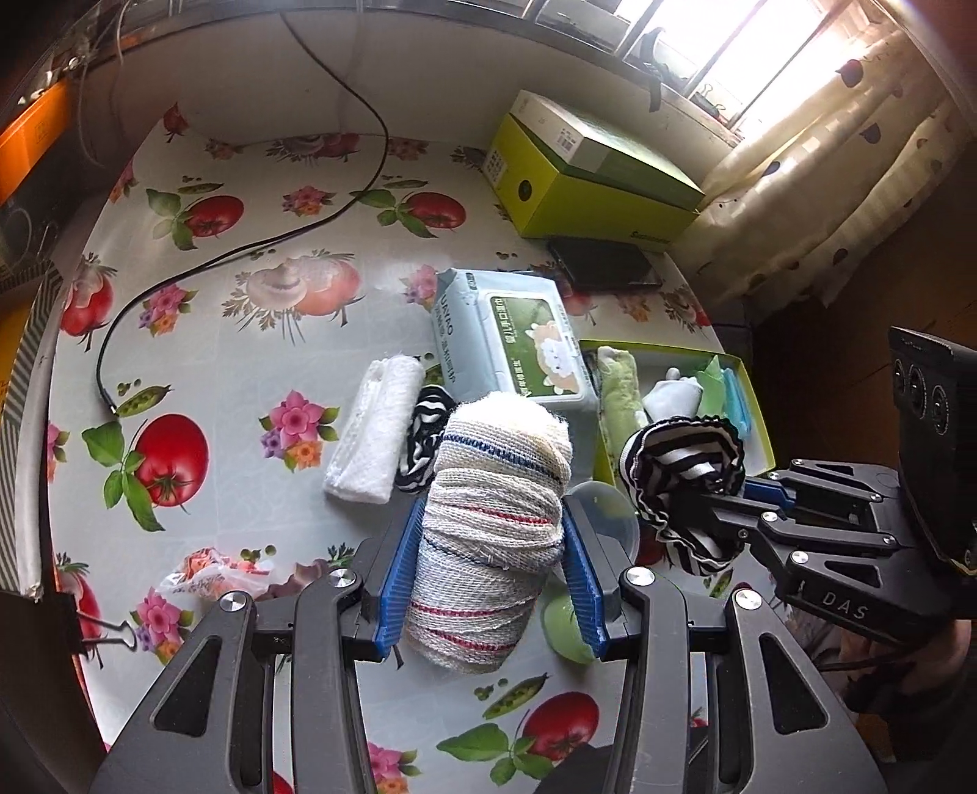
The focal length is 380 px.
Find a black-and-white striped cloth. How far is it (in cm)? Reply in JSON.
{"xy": [415, 469], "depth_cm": 23.2}
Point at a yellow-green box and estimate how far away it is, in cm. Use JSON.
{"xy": [548, 202], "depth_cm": 35.6}
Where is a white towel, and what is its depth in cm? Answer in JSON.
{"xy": [361, 469], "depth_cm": 22.0}
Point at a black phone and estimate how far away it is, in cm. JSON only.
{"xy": [595, 265], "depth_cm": 41.1}
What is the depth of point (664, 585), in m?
0.073
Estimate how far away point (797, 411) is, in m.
0.821
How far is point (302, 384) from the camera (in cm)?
25.3
